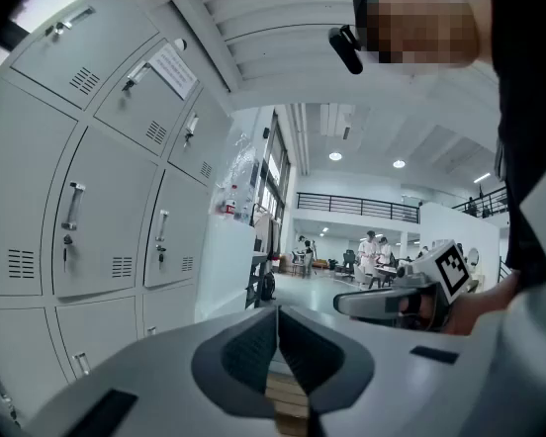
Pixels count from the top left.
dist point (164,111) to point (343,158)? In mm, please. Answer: The actual distance between point (164,111) and point (343,158) is close to 6578mm.
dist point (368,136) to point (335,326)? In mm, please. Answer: The actual distance between point (368,136) and point (335,326) is close to 6123mm.
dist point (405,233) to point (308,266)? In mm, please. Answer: The actual distance between point (405,233) and point (308,266) is close to 4391mm.
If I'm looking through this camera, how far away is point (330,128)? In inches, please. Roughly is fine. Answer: The camera sees point (330,128) at a depth of 179in.
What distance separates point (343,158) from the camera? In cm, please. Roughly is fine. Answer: In this image, the depth of point (343,158) is roughly 570cm.
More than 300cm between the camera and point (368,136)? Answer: Yes
